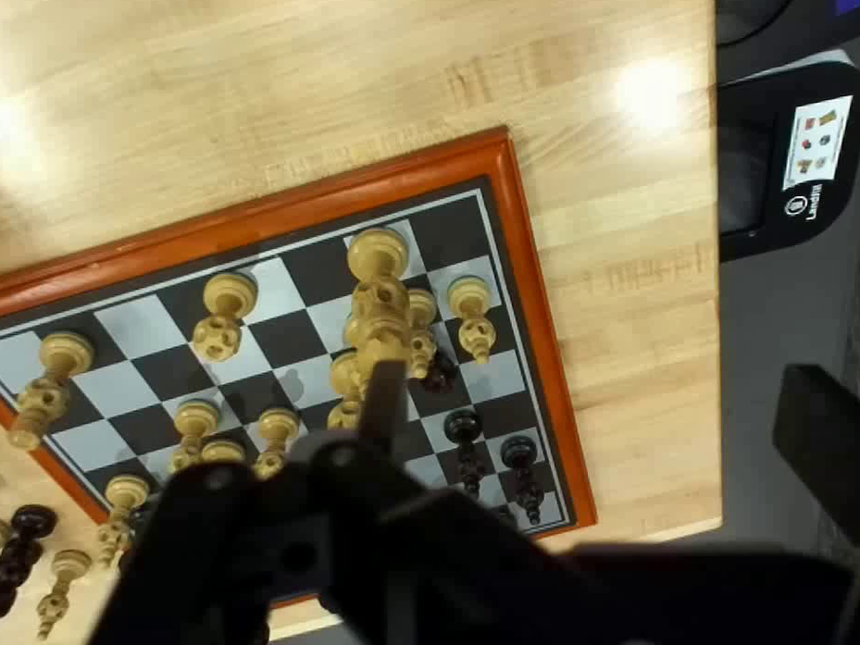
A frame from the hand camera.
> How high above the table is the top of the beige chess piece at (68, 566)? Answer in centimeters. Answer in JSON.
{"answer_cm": 4.9}
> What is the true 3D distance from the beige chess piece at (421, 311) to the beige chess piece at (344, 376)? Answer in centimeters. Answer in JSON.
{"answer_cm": 6.7}
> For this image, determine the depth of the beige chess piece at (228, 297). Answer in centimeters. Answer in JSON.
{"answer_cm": 40.2}
